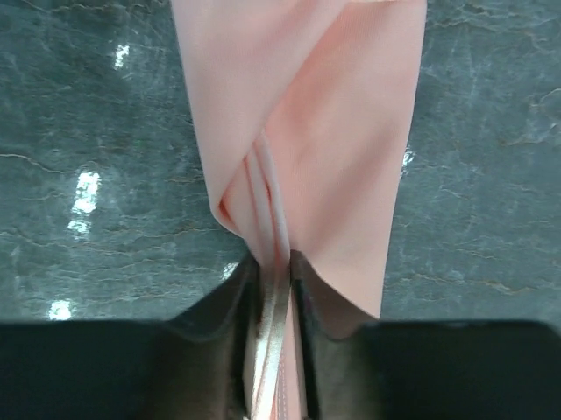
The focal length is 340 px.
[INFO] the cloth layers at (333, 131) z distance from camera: 5 in
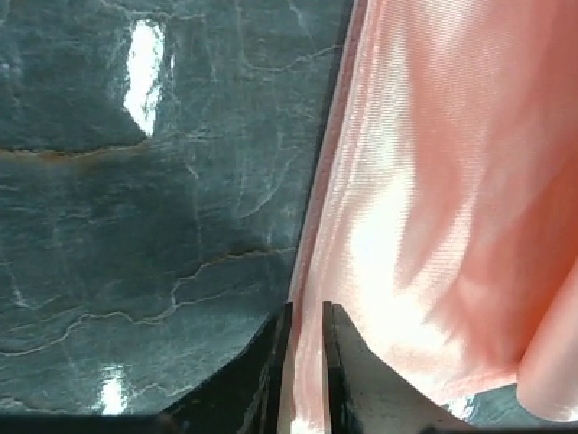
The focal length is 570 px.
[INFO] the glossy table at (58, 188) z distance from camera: 4 in
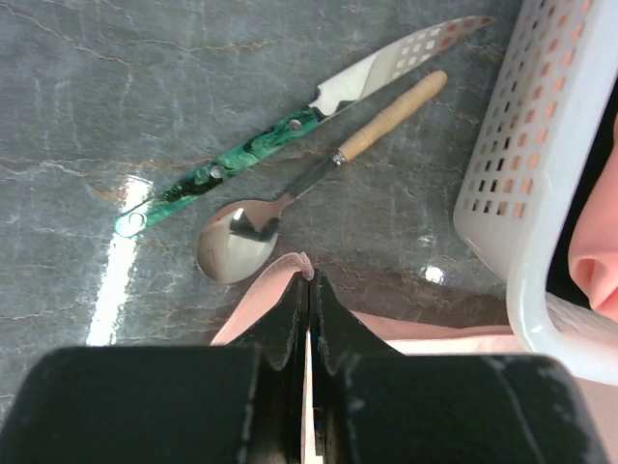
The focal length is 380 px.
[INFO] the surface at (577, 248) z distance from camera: 6 in
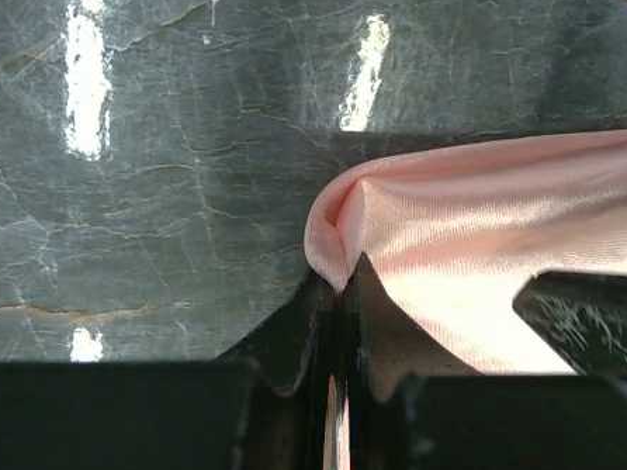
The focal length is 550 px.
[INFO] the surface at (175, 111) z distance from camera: 5 in
